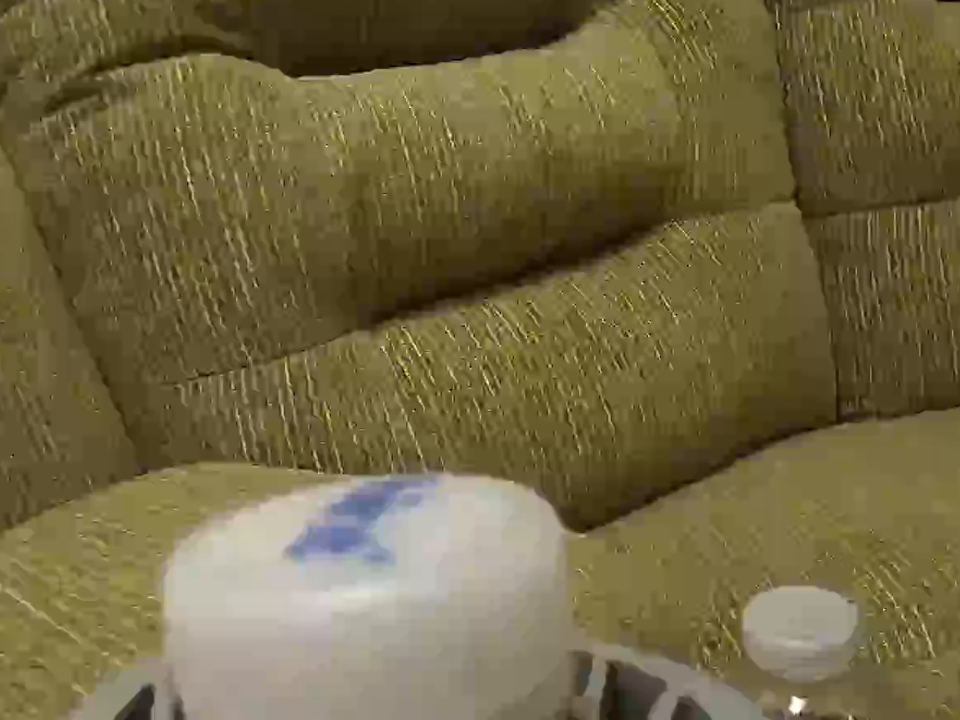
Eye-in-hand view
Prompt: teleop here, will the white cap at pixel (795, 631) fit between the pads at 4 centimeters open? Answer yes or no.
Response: yes

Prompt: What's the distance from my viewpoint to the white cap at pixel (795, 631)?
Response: ~18.1 centimeters

